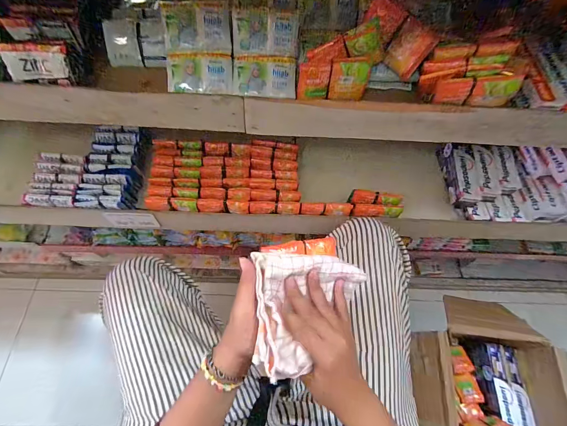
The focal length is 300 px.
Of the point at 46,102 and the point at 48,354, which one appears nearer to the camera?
the point at 46,102

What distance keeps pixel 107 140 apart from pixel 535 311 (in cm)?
206.1

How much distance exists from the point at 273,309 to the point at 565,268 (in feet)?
4.682

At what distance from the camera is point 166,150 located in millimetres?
635

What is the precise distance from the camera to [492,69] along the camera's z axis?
385 mm

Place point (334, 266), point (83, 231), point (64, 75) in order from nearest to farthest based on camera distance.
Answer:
point (334, 266), point (64, 75), point (83, 231)

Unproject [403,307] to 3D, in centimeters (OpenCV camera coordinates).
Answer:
(21.1, 16.6, 52.0)

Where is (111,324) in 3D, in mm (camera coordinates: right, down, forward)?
(-335, 217, 574)

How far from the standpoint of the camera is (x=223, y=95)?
42.1cm

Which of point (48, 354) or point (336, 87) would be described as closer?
point (336, 87)

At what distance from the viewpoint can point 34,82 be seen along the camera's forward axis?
1.298 feet

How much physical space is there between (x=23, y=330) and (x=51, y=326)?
0.294ft

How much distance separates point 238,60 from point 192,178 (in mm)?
268

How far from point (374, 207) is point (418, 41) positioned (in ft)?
0.987

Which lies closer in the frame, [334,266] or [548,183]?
[334,266]

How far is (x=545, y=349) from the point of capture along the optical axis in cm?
68.8

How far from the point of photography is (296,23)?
403mm

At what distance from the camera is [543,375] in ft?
2.271

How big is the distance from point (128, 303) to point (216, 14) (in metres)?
0.542

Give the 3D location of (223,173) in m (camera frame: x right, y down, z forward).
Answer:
(-0.125, -0.082, 0.620)

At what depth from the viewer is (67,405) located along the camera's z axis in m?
0.970

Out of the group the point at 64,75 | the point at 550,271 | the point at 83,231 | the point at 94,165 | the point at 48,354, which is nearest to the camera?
the point at 64,75

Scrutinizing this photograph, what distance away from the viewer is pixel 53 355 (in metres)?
1.007
